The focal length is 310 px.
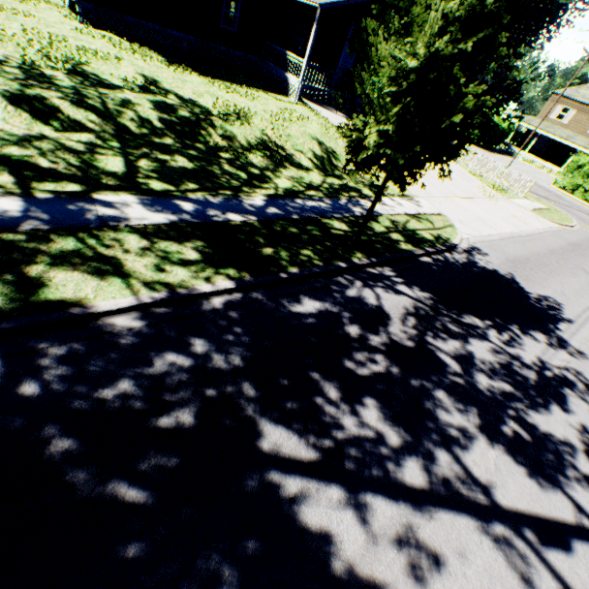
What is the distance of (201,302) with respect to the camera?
532cm

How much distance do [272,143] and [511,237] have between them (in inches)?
440

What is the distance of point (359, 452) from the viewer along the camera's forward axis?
4.16m

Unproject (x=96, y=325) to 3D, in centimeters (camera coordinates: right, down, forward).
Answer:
(-279, 44, 441)

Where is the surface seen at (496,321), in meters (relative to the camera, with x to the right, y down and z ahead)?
(5.18, 0.68, 7.88)

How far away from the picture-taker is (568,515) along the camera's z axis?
4374 mm

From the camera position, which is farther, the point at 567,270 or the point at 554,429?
the point at 567,270

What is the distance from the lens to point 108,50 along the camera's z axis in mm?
12387

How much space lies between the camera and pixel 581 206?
2798cm

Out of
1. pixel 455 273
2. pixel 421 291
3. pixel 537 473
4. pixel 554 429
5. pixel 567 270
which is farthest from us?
pixel 567 270

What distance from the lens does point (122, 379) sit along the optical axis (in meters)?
3.96

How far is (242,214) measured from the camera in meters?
7.75

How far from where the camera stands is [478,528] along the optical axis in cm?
388

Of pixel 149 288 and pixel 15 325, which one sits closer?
pixel 15 325

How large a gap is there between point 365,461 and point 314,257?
4468 mm

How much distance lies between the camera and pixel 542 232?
16155 millimetres

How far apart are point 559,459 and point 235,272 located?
645 cm

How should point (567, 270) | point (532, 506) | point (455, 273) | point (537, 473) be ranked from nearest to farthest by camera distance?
point (532, 506)
point (537, 473)
point (455, 273)
point (567, 270)

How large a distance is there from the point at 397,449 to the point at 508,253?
1096 centimetres

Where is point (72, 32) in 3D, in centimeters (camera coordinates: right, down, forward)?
(-936, -1103, 1319)

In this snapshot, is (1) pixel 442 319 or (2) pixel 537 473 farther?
(1) pixel 442 319

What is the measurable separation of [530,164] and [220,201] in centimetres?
4962

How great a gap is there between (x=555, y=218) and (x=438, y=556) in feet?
76.8
